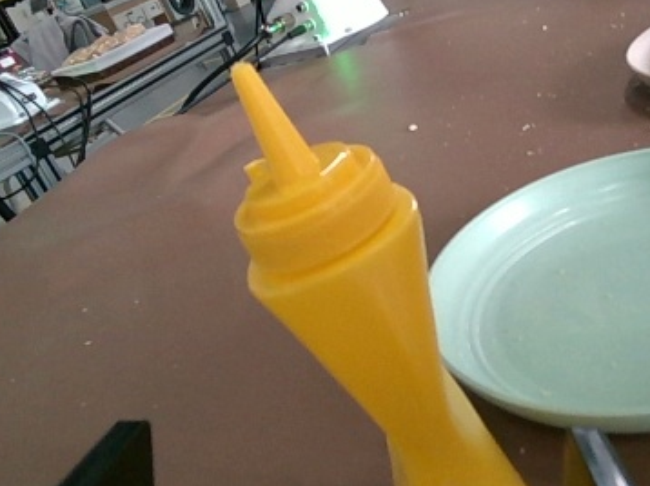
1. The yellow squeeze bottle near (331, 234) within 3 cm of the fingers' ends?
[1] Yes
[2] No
[2]
